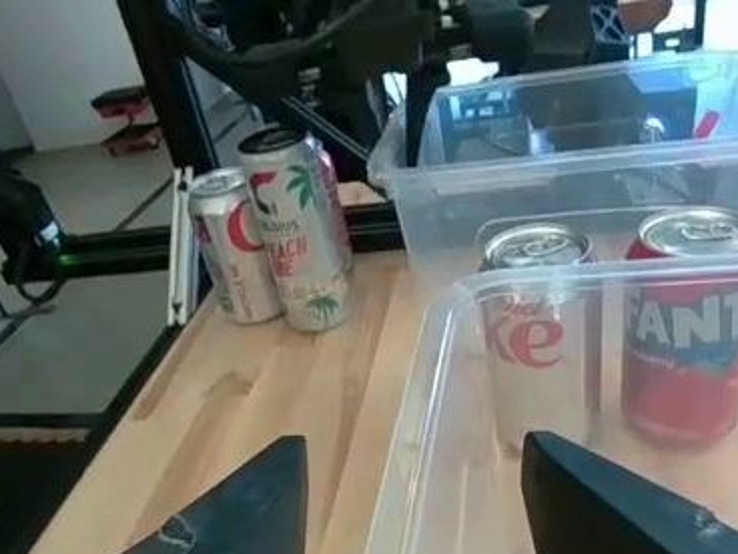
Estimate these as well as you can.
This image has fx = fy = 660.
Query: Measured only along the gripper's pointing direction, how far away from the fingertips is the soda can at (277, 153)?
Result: approximately 38.0 centimetres
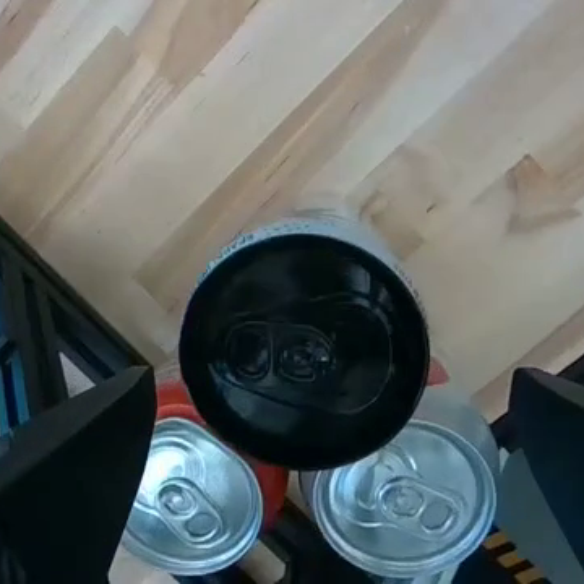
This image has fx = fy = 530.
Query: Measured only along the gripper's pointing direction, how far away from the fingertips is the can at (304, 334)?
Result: approximately 0.8 centimetres
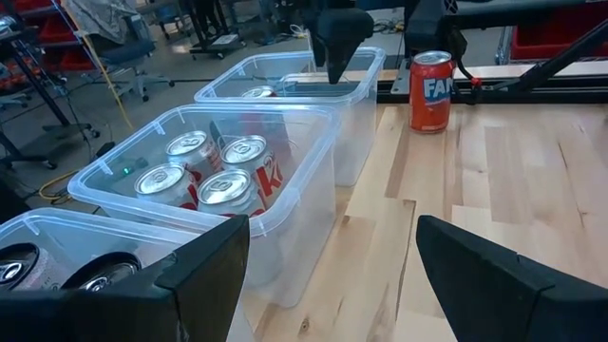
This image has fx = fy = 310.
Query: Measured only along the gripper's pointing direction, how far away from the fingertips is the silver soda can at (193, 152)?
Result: approximately 26.5 centimetres
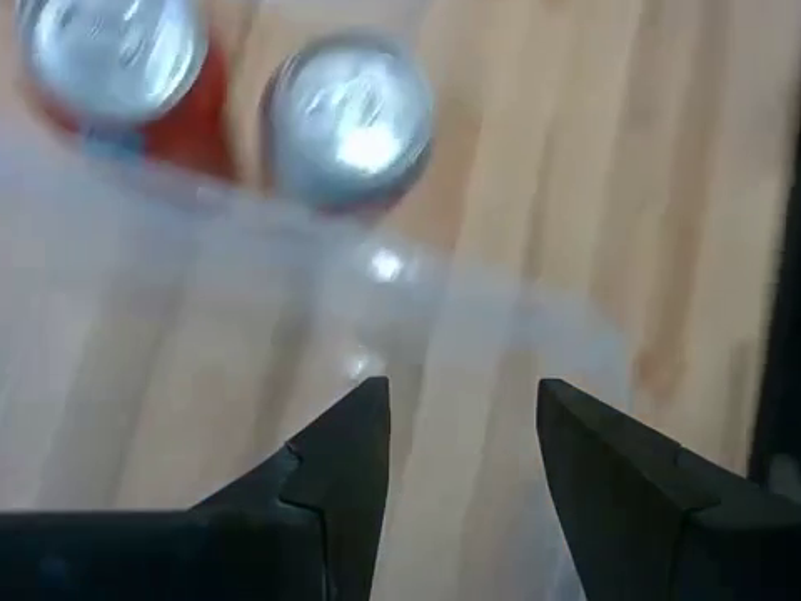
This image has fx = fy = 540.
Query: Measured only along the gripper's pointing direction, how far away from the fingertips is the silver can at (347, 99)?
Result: approximately 9.8 centimetres
